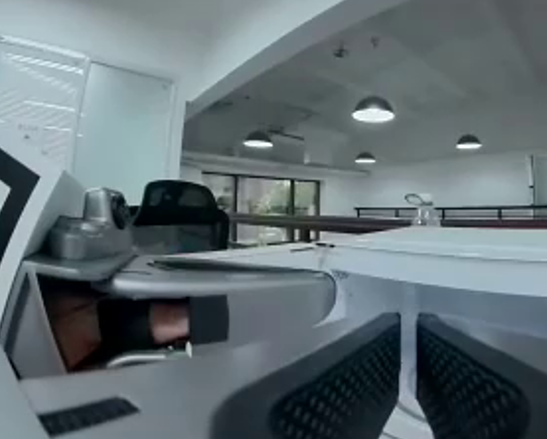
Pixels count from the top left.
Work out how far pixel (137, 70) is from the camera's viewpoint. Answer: ~2.86 metres
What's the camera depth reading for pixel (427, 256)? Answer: ~0.27 metres
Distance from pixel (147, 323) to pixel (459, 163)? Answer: ~5.03 metres
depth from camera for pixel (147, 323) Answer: ~0.11 metres
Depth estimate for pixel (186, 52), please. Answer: ~3.09 metres
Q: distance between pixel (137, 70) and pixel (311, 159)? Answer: ~3.12 metres
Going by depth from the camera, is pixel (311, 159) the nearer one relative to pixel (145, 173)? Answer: No
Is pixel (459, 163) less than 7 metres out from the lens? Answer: Yes
